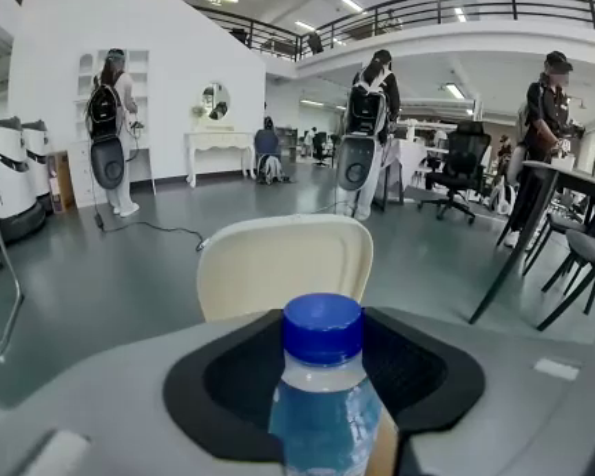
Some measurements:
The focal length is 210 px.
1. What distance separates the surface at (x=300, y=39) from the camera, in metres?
4.432
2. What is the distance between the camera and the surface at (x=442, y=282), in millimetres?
1031
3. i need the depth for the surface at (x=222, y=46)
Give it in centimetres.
241.9
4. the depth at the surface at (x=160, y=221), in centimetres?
169.2
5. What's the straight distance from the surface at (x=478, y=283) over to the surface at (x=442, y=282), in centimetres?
24.8
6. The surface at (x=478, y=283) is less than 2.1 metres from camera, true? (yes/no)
yes
